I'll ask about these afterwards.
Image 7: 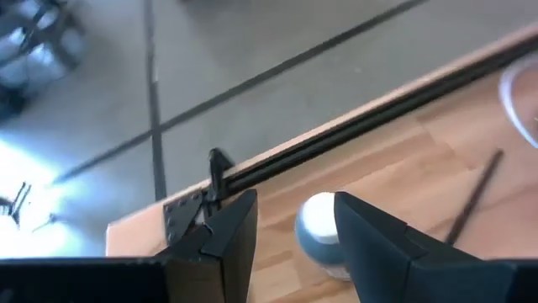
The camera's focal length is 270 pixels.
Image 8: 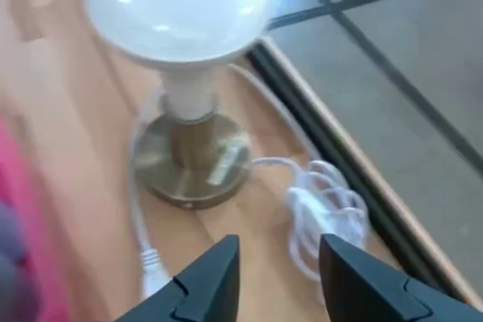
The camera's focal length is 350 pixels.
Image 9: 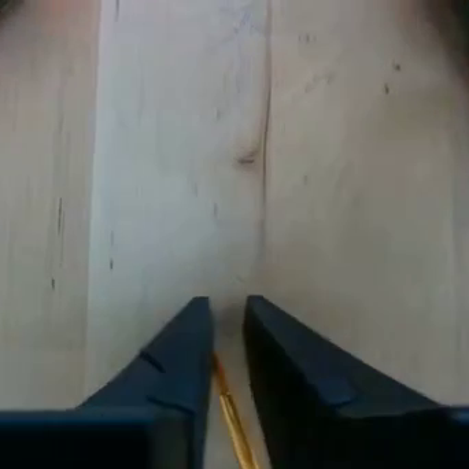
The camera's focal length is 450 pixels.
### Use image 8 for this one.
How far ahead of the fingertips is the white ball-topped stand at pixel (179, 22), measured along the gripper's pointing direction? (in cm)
roughly 8.3 cm

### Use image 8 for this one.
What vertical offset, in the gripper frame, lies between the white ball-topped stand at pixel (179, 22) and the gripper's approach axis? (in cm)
up 7.2 cm

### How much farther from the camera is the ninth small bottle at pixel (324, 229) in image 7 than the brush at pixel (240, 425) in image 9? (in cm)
10.2 cm

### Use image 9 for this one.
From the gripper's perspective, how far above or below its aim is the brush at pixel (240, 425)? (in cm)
down 1.5 cm

